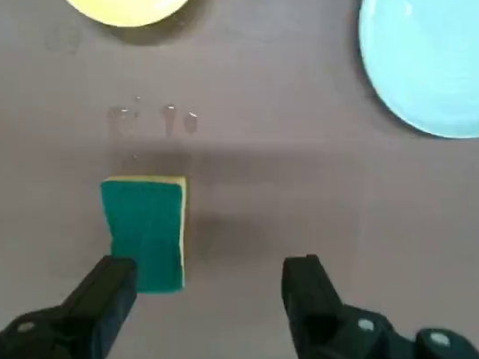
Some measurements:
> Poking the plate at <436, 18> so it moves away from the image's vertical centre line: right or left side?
Left
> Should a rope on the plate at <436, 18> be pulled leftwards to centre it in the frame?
Yes
